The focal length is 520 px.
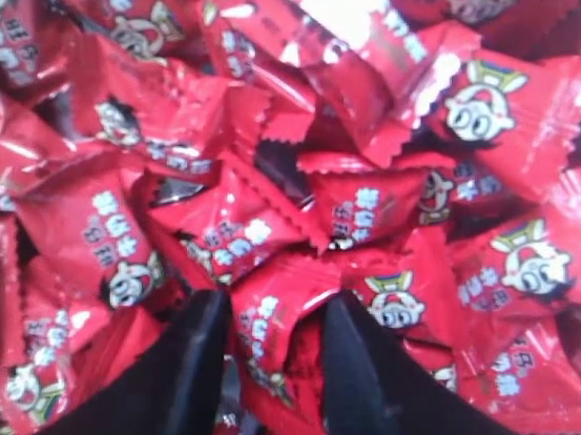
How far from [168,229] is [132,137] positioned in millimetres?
22

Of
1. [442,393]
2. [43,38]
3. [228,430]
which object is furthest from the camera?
[228,430]

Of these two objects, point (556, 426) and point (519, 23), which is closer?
point (519, 23)

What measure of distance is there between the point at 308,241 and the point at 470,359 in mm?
45

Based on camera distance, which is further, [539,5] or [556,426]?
[556,426]

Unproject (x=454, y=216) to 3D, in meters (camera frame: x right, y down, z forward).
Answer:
(0.036, 0.000, 0.116)

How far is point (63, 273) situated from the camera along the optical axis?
105 mm

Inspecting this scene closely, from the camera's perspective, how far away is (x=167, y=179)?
0.373 ft

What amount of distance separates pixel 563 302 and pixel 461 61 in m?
0.049

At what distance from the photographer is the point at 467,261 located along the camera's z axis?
0.114m

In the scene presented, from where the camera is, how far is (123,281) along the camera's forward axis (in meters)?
0.106

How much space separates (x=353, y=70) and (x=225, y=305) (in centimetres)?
5.5

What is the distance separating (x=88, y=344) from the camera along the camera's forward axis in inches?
4.24

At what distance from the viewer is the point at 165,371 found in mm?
82

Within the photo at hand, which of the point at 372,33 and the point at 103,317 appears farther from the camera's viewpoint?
the point at 103,317

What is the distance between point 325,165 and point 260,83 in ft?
0.067

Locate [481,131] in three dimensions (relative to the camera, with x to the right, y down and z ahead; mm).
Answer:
(35, -16, 95)

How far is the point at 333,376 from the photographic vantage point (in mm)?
106

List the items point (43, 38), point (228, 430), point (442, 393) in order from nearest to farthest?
point (442, 393), point (43, 38), point (228, 430)

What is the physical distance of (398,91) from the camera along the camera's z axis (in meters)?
0.090

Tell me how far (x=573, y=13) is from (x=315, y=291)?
0.228 ft

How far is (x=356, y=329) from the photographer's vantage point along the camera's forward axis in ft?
0.317

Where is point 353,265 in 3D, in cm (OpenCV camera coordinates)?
(1.4, 1.1, 11.7)
